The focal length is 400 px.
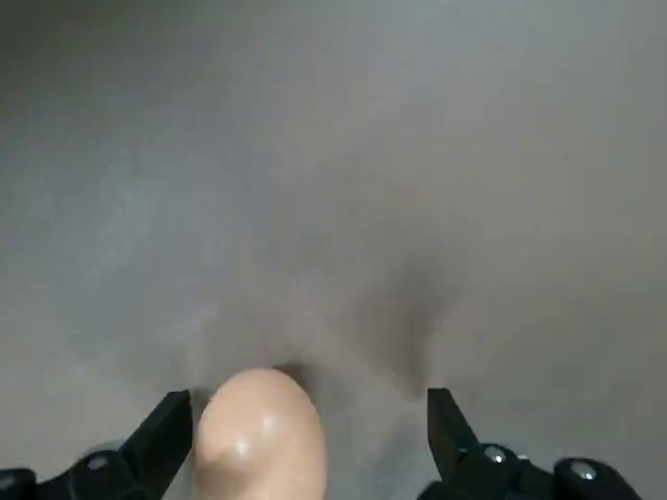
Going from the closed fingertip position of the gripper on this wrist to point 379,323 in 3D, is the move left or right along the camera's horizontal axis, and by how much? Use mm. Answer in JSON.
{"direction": "right", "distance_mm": 26}

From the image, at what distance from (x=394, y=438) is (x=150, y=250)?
0.393 feet

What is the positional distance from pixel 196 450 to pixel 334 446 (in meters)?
0.055

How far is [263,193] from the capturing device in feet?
0.516

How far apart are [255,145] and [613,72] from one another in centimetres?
15.9

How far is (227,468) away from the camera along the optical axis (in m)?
0.118

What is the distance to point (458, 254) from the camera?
16.6cm

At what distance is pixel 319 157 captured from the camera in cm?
16.0

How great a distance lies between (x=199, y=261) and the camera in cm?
15.4

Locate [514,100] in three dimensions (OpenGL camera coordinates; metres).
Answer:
(0.076, 0.064, -0.171)

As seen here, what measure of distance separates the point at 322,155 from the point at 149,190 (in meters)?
0.068

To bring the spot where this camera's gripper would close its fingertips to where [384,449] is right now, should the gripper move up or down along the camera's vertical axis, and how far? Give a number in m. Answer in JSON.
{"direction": "down", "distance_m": 0.024}

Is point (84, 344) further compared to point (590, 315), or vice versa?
point (590, 315)

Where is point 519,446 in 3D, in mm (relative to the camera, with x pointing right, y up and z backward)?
(77, -81, -166)

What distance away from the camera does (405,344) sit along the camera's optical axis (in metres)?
0.162

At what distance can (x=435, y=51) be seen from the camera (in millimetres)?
167

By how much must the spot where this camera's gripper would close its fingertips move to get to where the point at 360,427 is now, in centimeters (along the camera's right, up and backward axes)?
(1.8, -1.5, -0.3)

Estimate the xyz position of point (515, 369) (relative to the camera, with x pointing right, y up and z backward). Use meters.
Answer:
(0.075, -0.049, -0.167)

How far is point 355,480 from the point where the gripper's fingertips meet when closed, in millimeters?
39

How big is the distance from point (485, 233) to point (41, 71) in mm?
183

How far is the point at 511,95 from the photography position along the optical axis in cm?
17.1

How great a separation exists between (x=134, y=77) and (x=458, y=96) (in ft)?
0.422

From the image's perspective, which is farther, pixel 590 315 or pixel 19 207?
pixel 590 315

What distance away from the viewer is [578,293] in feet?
0.562
